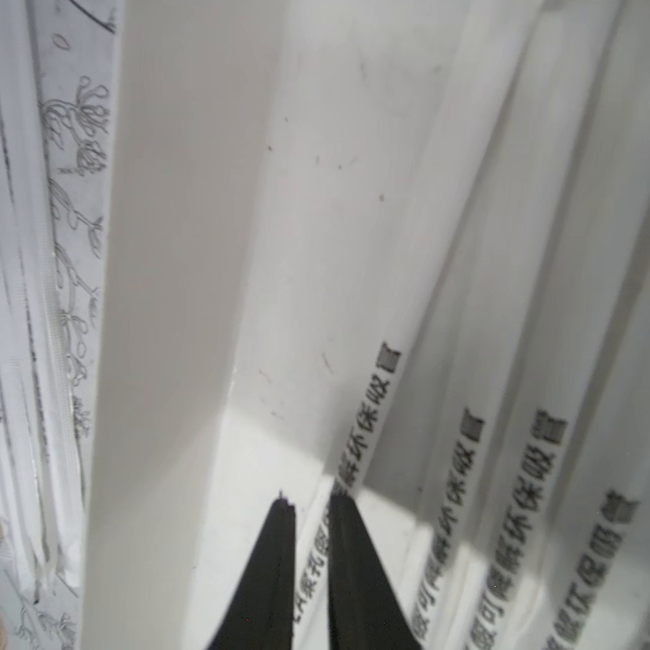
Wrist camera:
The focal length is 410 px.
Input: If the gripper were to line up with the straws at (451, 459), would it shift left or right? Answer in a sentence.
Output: With the gripper as reference, the straws at (451, 459) sits to the right.
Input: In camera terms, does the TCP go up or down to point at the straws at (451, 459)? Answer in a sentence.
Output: Aiming the end effector at the straws at (451, 459) requires, in the camera image, a move up.
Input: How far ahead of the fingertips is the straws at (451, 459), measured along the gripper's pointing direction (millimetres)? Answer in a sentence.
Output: Along the gripper's pointing direction, the straws at (451, 459) lies ahead of the fingertips by 8 mm.
